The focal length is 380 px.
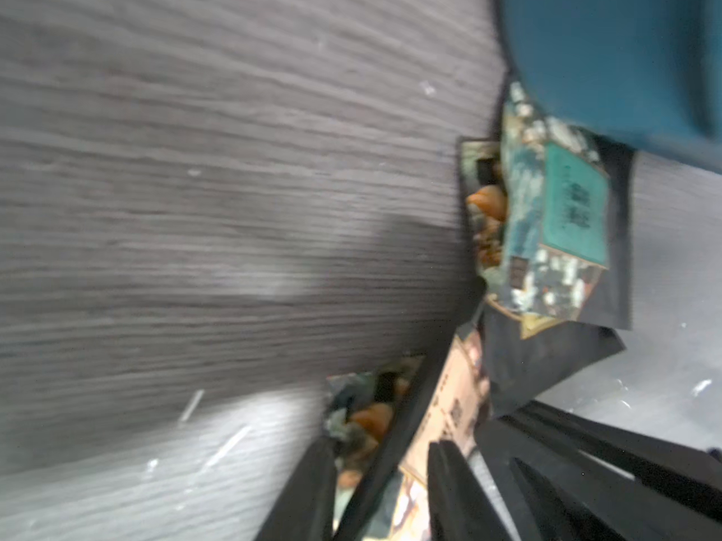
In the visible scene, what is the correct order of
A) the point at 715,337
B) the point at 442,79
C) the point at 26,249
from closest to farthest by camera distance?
the point at 26,249 < the point at 442,79 < the point at 715,337

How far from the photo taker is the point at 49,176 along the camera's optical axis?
0.242 ft

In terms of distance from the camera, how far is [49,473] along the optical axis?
8.9 centimetres

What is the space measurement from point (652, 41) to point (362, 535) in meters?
0.130

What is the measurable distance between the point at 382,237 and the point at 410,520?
0.081 m

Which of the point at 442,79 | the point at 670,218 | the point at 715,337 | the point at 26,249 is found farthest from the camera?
the point at 715,337

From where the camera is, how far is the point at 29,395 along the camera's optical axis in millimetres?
83

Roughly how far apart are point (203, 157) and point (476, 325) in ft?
0.294

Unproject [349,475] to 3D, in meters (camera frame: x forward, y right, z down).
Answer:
(0.112, -0.003, 0.055)

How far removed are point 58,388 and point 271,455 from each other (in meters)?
0.057

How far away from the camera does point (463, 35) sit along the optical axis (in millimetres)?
109

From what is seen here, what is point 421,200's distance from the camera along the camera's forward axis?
0.119 m

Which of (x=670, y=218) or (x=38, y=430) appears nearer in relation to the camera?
(x=38, y=430)

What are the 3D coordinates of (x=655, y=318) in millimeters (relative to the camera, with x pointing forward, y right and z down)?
(238, 190, 29)

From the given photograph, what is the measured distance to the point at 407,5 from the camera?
0.323 feet

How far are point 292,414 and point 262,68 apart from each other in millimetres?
90

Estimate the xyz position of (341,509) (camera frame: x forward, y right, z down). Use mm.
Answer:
(109, -5, 63)

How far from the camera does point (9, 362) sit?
0.079 metres

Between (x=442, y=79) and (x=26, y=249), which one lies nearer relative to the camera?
(x=26, y=249)

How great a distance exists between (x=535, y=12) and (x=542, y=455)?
12.6 cm

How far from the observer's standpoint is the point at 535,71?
11.0 centimetres

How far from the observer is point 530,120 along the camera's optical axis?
0.119 meters

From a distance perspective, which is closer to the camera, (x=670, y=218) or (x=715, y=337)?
(x=670, y=218)
